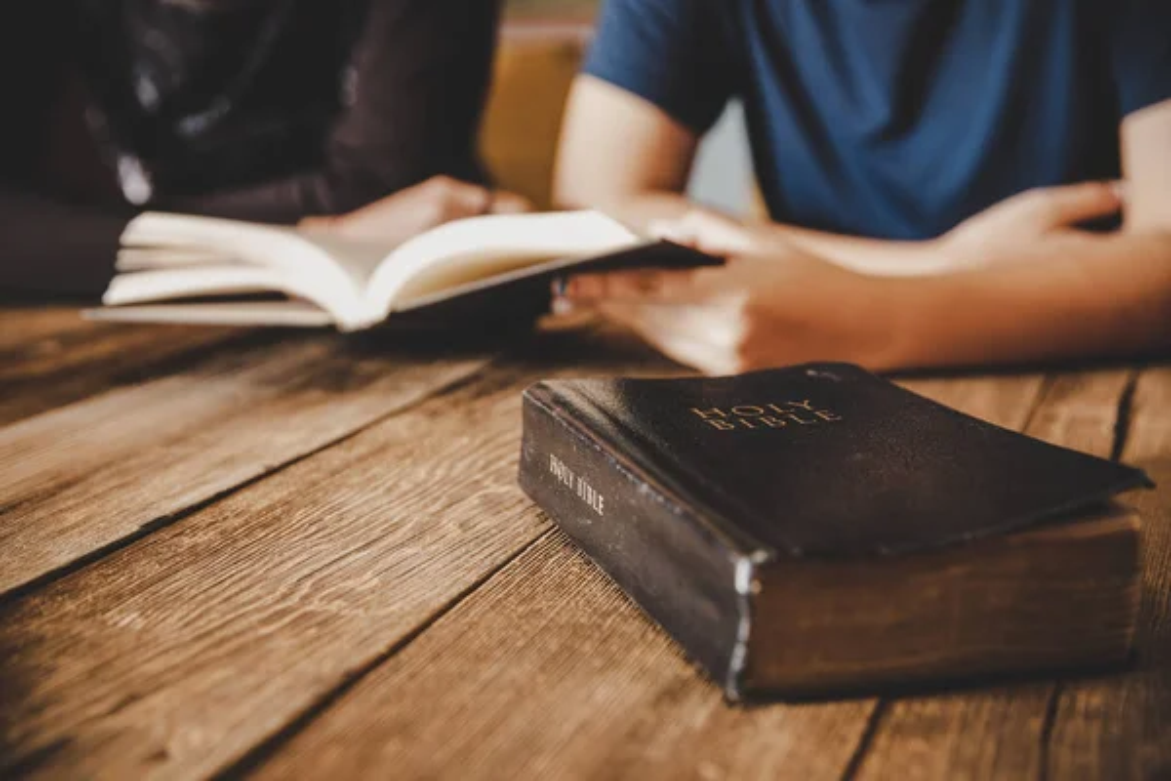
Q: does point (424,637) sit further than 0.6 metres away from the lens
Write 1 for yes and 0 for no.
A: 0
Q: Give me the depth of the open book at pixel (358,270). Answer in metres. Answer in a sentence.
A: Relative to the camera, the open book at pixel (358,270) sits at a depth of 0.712 metres.
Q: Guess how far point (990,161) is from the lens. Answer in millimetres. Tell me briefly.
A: Point (990,161) has a depth from the camera of 943 millimetres.
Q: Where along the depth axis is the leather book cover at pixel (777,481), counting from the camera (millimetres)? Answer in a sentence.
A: The leather book cover at pixel (777,481) has a depth from the camera of 495 millimetres.
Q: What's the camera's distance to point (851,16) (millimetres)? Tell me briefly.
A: Along the camera's viewing axis, point (851,16) is 946 millimetres out.
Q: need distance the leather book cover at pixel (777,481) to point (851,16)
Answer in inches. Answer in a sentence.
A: The distance separating the leather book cover at pixel (777,481) and point (851,16) is roughly 20.7 inches.
